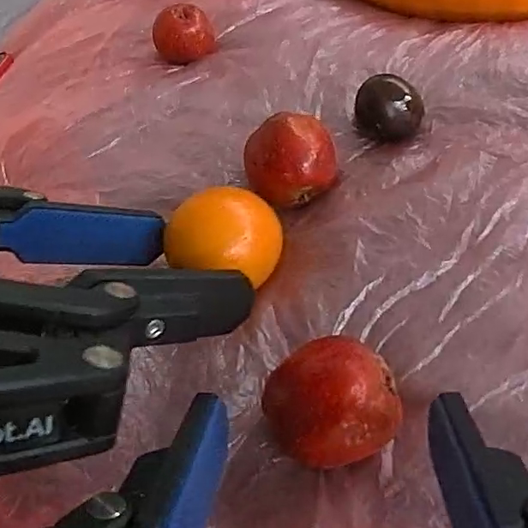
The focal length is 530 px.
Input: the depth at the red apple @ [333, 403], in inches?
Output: ~4.9 in
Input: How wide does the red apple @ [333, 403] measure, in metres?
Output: ~0.034 m
